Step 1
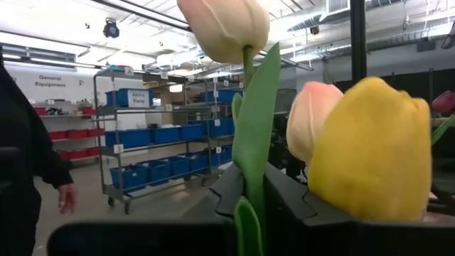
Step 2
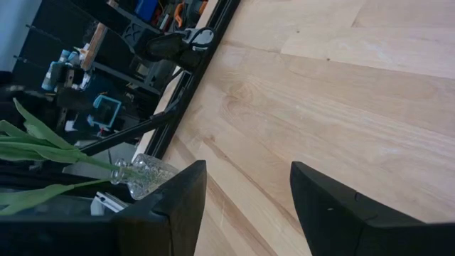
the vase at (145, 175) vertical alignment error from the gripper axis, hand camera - 165 millimetres down
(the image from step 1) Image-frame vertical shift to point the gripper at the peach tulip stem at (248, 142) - Up
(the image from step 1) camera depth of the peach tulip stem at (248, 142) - 92 millimetres
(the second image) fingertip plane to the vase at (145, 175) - 257 millimetres
